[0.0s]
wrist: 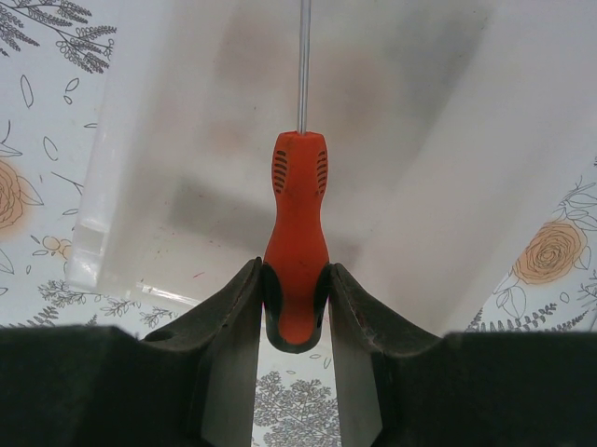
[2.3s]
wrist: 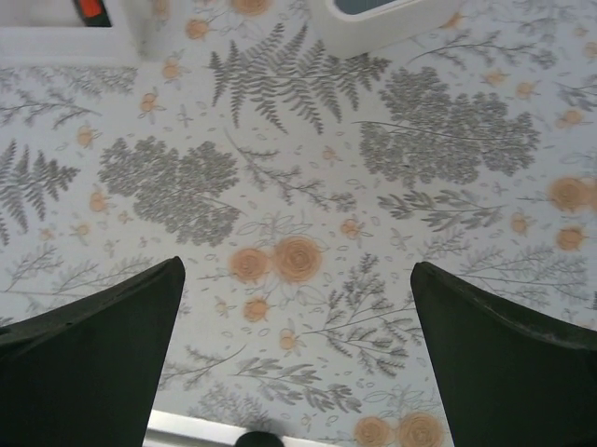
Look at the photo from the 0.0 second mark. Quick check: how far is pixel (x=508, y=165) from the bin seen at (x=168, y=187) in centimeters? ~16.5 cm
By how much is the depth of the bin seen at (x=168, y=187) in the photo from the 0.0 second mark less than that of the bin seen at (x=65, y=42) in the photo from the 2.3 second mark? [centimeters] 10.8 cm
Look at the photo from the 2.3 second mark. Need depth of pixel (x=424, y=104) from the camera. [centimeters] ~31.8 cm
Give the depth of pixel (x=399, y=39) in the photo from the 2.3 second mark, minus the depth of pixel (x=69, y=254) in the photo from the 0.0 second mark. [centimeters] 12.7 cm
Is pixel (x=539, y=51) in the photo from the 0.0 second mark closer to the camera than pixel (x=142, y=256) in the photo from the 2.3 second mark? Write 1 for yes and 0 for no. 1
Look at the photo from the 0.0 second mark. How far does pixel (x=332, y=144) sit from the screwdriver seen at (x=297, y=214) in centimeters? ~5.8 cm
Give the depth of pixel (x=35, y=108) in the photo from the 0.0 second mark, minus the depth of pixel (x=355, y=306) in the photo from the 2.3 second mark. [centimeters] -15.4 cm
